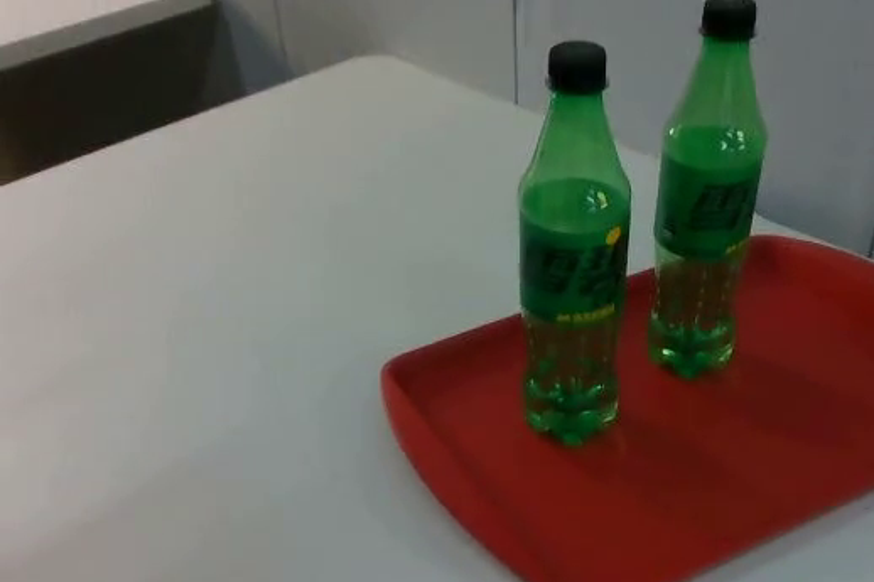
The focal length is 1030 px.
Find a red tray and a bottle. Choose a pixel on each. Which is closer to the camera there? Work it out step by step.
Red tray: at (856, 382), depth ≈ 69.8 cm
Bottle: at (576, 186), depth ≈ 54.5 cm
Comparison: 54.5 < 69.8
Closer: bottle
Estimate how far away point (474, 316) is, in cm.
75.9
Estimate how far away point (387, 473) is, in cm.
63.3
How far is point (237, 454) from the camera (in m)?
0.65
